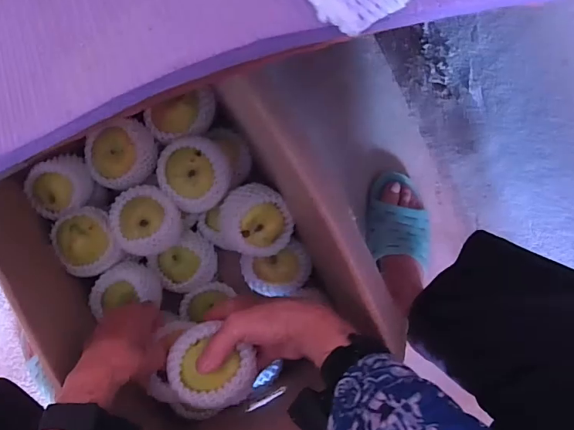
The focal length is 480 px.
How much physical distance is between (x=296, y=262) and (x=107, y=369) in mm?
299

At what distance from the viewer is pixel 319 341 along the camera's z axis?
1.195 feet

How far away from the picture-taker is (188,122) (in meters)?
0.539

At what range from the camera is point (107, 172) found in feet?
1.757

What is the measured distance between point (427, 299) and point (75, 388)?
1.205 ft

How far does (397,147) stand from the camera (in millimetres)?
672

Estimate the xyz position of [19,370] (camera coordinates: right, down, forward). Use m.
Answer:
(-0.401, 0.227, 0.606)

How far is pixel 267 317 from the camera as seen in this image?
1.259ft

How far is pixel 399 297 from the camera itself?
21.33 inches

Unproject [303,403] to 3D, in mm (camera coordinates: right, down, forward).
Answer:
(16, 150, 361)

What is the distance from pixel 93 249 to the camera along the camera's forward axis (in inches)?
19.24

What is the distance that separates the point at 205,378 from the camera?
0.404m

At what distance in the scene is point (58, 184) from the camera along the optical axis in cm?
50.7

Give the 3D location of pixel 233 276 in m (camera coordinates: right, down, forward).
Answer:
(-0.069, 0.079, 0.609)

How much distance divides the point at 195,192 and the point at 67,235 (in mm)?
150
